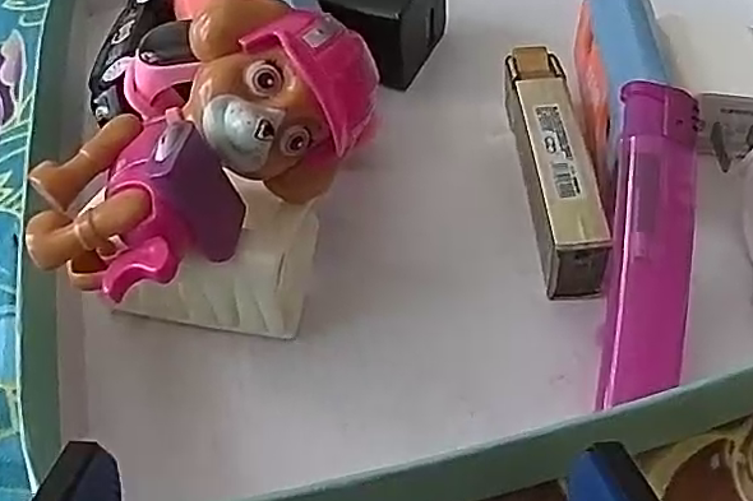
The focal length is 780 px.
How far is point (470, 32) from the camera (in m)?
0.270
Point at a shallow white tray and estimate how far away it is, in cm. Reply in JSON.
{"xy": [430, 385], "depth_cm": 17.9}
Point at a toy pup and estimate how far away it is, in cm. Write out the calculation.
Pixel: (267, 91)
Edges: (83, 287), (327, 16)
Span in the image = √((327 - 83)² + (287 - 16)²) = 365 px
Physical span ≈ 7.7 cm
Depth = focal length × physical span / span in the image = 780 × 7.7 / 365 = 16.5 cm
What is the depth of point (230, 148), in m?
0.158
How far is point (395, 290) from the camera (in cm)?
19.7
